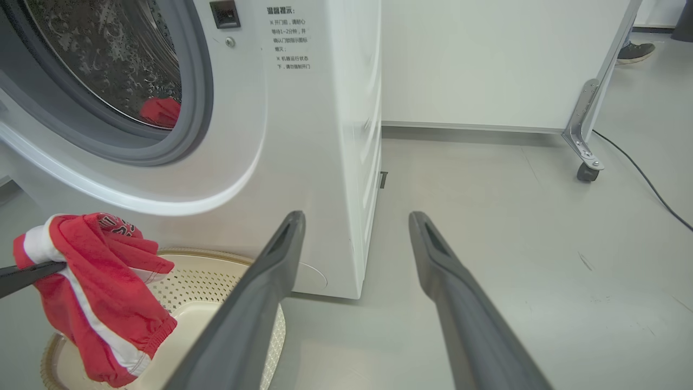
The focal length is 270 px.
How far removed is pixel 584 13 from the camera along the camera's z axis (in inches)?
23.97

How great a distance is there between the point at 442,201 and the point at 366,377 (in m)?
0.480

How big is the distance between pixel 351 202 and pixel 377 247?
300mm

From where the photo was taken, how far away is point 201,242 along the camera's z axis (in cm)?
43.7

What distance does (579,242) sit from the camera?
57.8 centimetres

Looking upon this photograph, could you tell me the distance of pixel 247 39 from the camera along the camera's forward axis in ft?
0.764

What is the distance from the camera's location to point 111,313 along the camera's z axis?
258mm

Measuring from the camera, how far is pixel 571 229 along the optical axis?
0.608 meters

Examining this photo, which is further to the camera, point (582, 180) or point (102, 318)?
point (582, 180)

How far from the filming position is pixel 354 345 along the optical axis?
0.462m

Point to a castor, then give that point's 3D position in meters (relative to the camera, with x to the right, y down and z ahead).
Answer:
(587, 175), at (0.674, -0.114, 0.714)

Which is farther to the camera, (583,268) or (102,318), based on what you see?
(583,268)

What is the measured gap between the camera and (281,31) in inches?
8.30

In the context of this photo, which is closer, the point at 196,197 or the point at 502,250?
the point at 196,197

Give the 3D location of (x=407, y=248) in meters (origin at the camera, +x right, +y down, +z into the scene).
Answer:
(0.144, 0.075, 0.613)

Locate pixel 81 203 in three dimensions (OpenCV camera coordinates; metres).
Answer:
(-0.431, -0.020, 0.419)

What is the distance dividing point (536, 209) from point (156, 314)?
80.6 cm

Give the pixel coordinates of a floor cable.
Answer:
(646, 178)

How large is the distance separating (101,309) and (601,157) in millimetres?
1217
